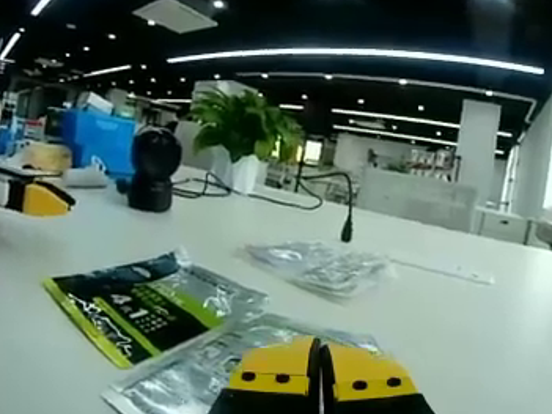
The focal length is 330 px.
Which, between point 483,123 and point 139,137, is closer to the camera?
point 139,137

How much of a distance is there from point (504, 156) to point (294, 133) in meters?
5.54

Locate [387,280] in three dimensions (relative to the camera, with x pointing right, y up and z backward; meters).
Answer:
(0.135, -0.093, -0.389)

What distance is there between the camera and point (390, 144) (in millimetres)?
5001

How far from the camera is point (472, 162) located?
4.63 meters

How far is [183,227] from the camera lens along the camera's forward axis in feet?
1.59

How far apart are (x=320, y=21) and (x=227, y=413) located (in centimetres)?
429.2

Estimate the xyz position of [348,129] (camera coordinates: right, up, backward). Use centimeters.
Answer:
(116.4, 125.5, -523.1)

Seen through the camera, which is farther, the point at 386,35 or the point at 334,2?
the point at 386,35

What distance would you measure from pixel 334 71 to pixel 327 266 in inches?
209.78

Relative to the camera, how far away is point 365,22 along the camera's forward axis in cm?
340.3

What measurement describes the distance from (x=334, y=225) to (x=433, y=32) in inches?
141.67

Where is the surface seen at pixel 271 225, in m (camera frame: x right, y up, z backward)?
(-0.009, -0.035, -0.611)

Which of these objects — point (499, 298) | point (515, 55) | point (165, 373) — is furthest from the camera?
point (515, 55)

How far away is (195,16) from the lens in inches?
143.75

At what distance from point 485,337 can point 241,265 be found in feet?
0.86

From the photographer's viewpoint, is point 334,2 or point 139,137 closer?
point 139,137

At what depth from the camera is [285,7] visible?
3487 mm

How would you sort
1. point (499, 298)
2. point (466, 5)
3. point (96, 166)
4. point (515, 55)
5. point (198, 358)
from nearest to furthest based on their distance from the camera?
1. point (198, 358)
2. point (499, 298)
3. point (96, 166)
4. point (466, 5)
5. point (515, 55)

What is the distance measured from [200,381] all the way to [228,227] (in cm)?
38.3

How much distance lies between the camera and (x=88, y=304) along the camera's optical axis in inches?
7.99

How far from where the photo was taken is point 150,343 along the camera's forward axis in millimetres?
184

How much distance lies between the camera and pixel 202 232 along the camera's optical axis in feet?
1.58
